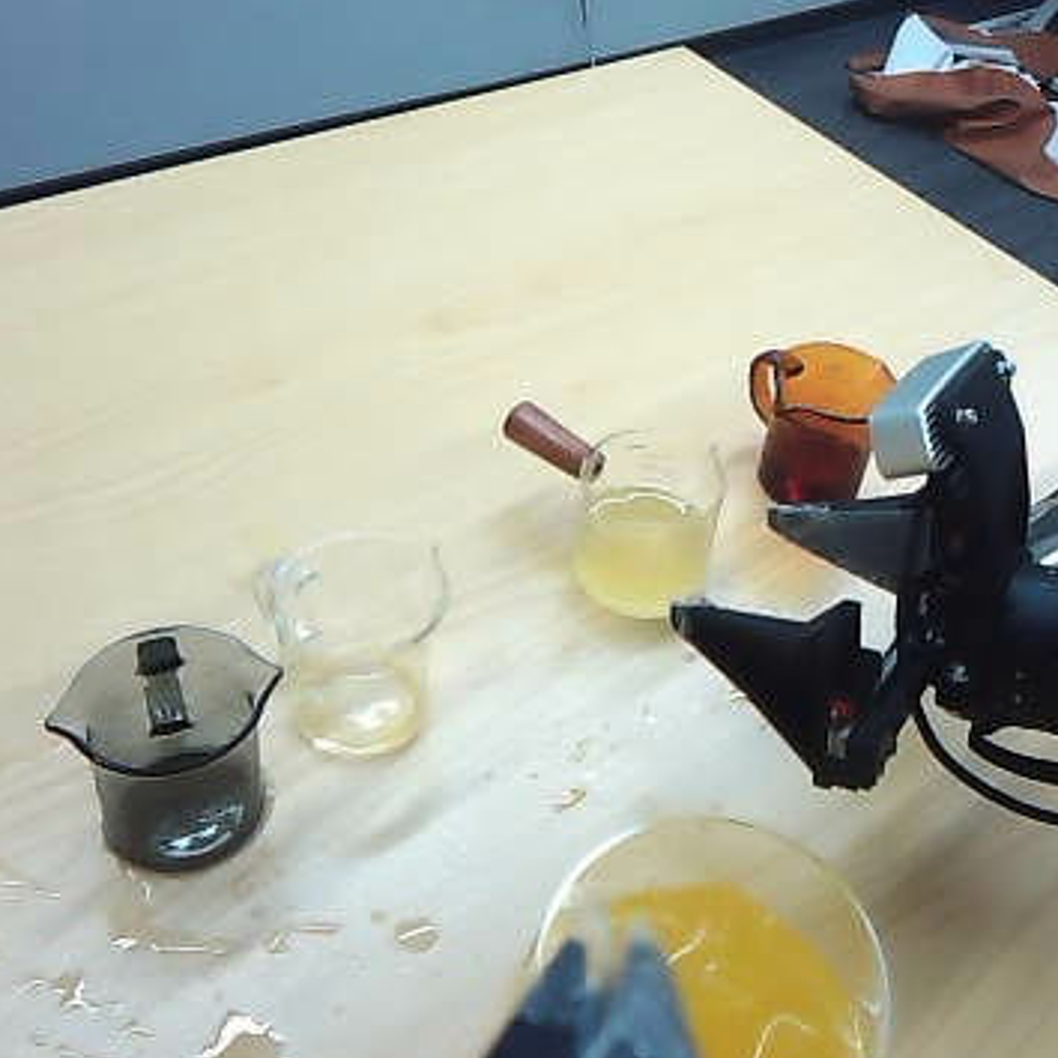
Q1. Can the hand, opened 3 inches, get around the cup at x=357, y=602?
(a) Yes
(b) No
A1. (a)

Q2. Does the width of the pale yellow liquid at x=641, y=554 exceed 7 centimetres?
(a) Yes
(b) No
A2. (b)

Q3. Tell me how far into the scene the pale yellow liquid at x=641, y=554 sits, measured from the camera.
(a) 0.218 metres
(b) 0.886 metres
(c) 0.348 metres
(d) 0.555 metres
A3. (d)

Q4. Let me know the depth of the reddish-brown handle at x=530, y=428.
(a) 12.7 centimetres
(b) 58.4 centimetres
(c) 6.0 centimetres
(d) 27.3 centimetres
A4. (b)

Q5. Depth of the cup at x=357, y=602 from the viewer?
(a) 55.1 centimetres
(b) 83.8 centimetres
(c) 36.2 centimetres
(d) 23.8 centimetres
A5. (a)

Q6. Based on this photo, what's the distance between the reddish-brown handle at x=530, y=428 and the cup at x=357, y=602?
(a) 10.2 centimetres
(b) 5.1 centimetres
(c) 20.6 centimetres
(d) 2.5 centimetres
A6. (a)

